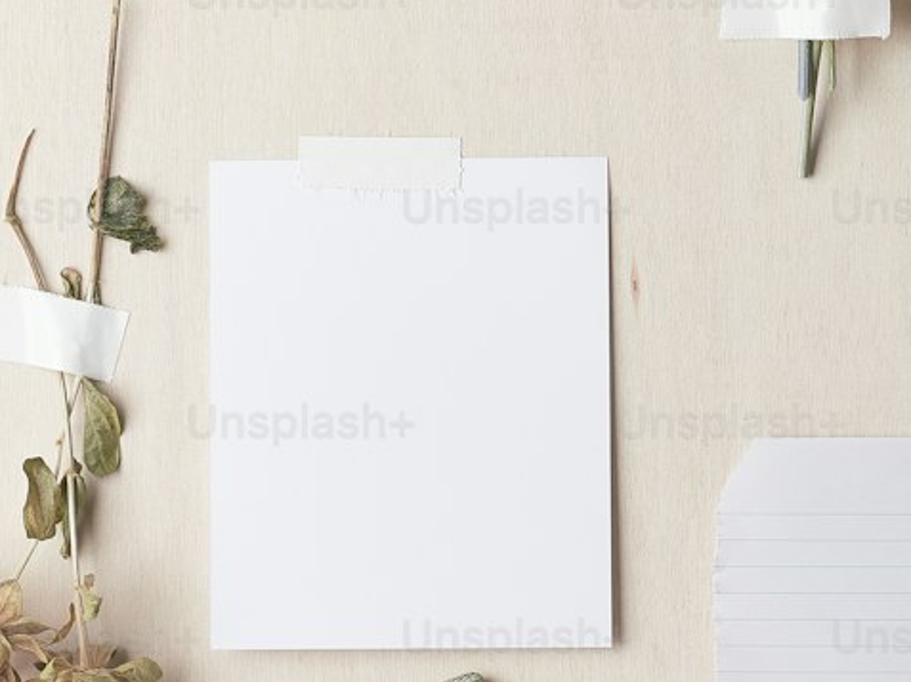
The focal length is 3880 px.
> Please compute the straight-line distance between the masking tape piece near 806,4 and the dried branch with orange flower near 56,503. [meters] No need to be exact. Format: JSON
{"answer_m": 0.3}
